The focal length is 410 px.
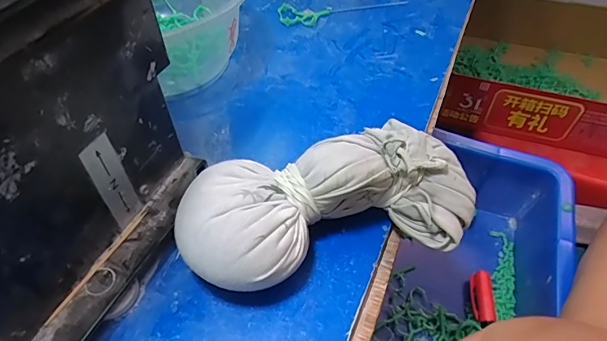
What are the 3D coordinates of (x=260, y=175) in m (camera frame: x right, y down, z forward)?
(-0.020, 0.002, 0.192)

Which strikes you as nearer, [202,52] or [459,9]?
[202,52]

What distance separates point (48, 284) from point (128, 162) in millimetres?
57

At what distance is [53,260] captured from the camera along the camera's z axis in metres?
0.161

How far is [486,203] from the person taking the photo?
0.374 meters

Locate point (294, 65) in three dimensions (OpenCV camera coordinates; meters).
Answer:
(-0.006, -0.075, 0.297)

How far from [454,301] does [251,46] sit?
10.14 inches

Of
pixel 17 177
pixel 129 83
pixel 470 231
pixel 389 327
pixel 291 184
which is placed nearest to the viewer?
pixel 17 177

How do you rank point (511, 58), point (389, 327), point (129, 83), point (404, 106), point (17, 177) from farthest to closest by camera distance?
point (511, 58) → point (389, 327) → point (404, 106) → point (129, 83) → point (17, 177)

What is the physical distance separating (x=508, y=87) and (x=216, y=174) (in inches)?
20.32

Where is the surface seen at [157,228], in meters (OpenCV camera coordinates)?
(-0.069, 0.027, 0.195)

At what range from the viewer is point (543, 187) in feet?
1.081

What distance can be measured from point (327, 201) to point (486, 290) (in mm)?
210

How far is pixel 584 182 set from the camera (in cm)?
59.5

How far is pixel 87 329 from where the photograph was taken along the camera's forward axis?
0.166 m

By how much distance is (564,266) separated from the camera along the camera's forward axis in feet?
0.914

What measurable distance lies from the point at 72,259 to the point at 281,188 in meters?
0.091

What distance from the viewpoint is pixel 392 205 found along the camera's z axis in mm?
200

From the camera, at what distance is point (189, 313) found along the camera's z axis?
185mm

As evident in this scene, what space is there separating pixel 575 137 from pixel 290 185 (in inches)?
22.69

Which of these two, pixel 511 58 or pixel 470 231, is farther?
pixel 511 58

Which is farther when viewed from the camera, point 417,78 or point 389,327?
point 389,327

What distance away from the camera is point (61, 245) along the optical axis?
162 millimetres
